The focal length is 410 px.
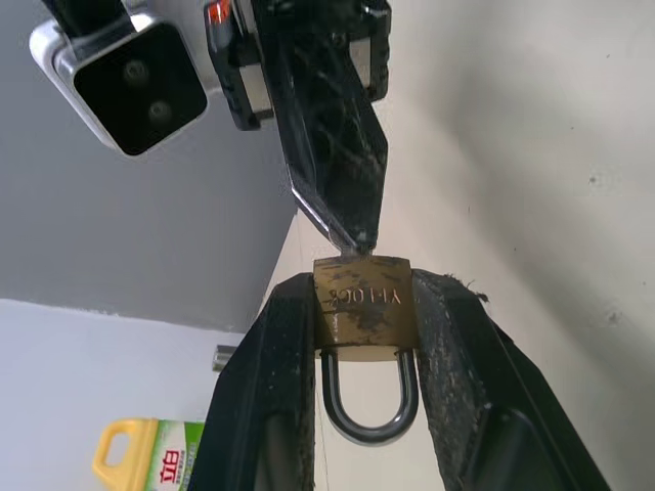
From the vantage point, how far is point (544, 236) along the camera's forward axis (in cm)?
16.6

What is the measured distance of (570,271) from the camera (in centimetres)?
15.1

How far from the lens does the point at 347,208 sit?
0.104 metres

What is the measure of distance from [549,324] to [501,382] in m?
0.111

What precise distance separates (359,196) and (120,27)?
0.100 meters

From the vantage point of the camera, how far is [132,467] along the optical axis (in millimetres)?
520

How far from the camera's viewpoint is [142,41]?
13.6cm

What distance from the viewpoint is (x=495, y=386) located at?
61 mm

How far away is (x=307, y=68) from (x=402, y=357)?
0.083 meters

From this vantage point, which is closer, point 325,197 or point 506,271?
point 325,197

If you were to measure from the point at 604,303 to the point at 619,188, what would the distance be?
40 millimetres

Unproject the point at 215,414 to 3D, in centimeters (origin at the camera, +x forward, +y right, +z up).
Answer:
(6.1, -1.6, -2.5)

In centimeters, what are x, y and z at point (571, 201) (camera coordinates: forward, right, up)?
(15.6, 9.6, 1.8)

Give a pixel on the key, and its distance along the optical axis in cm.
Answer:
[356, 250], 10.5 cm

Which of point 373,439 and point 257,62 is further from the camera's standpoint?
point 257,62

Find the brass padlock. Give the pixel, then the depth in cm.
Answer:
(363, 306), 9.0 cm

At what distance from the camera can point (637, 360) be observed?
12.2 cm

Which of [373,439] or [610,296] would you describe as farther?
[610,296]

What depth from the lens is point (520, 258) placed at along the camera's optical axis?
6.99 inches
